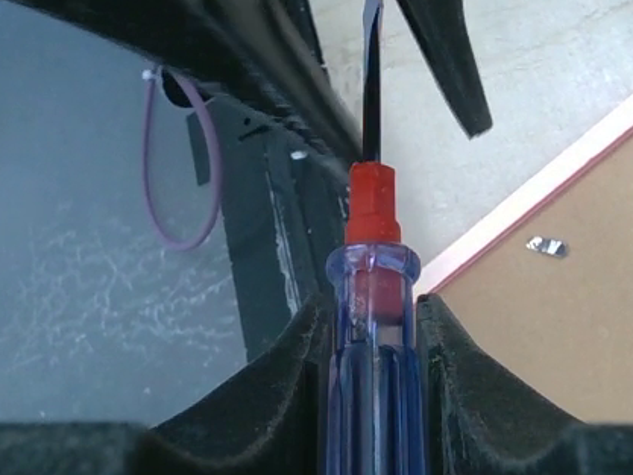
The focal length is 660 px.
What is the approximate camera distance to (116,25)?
12.6 centimetres

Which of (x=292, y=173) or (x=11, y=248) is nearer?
(x=292, y=173)

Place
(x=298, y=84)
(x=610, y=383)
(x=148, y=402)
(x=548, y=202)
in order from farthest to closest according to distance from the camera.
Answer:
(x=148, y=402) → (x=548, y=202) → (x=610, y=383) → (x=298, y=84)

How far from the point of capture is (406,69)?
455 millimetres

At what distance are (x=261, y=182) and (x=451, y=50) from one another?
35.7 cm

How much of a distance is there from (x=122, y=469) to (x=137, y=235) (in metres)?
0.551

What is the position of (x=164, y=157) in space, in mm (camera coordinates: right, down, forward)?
(-125, -67, 566)

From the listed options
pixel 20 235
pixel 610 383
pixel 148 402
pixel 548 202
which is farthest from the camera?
pixel 20 235

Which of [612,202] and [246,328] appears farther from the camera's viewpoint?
[246,328]

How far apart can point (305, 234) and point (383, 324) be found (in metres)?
0.341

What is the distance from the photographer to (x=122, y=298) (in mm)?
562

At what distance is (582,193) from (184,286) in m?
0.307

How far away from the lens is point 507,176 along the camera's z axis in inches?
15.57

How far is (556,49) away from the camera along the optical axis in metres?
0.393

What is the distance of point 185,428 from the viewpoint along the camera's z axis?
0.248ft

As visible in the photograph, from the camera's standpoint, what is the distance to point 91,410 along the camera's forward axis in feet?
1.813

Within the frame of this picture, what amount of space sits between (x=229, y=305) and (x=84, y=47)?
13.12 inches

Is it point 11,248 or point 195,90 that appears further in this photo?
point 11,248

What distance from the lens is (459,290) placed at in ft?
1.273

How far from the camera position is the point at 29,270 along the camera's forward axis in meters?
0.643

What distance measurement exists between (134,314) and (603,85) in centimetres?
39.1

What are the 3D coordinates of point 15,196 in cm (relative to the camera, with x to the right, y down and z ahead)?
(-29.5, -4.1, 68.2)

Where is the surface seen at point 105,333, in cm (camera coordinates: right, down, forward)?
(-17.3, 7.9, 56.5)
